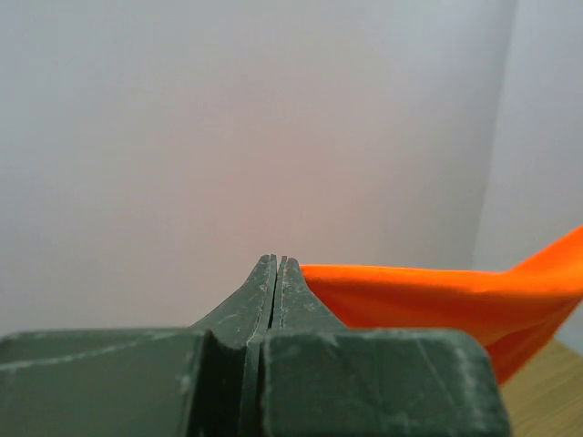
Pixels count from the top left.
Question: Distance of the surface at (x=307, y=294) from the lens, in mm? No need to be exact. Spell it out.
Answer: ninety-nine millimetres

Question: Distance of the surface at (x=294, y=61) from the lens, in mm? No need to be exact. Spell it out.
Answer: six hundred eight millimetres

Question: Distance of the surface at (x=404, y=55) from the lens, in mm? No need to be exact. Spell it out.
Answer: six hundred eighty-eight millimetres

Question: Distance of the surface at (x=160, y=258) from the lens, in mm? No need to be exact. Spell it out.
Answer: six hundred fifty-three millimetres

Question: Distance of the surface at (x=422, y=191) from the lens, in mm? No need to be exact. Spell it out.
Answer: eight hundred fifty-three millimetres

